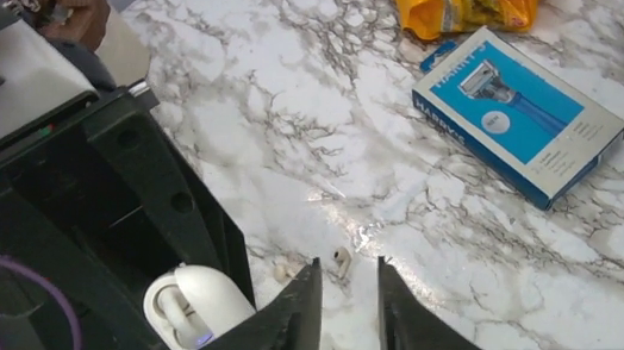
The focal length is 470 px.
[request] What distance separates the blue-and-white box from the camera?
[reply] 47.4 centimeters
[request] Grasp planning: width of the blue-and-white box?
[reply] 11.8 centimeters
